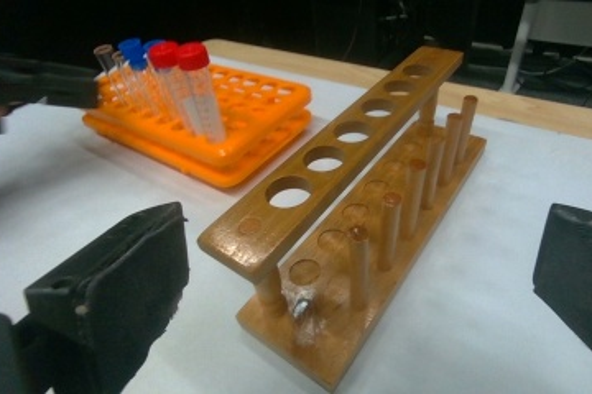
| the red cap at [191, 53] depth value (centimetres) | 22.9 |
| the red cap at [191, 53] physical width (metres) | 0.019 |
